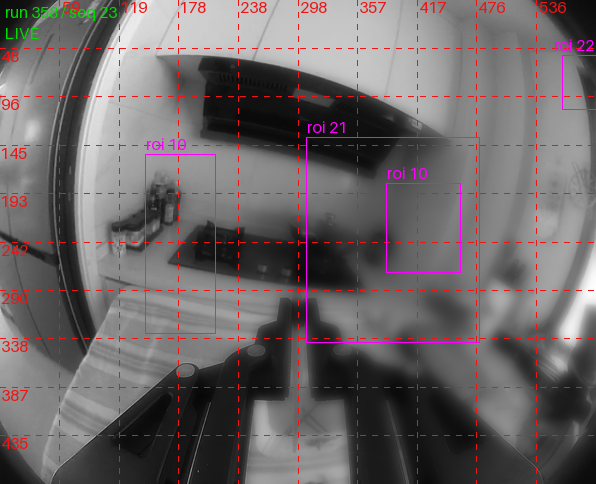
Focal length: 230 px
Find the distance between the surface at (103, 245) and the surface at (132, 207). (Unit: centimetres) 24.4
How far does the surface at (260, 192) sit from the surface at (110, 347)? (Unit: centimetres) 95.9
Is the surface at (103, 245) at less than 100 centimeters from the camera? yes
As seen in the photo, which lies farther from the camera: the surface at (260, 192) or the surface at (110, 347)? surface at (260, 192)
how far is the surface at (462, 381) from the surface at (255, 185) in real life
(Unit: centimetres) 118.2
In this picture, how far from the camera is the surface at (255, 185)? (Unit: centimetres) 112.4
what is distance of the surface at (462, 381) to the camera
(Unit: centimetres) 43.0
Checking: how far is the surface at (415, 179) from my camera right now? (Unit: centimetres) 104.2
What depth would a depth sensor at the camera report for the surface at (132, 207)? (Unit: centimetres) 76.7
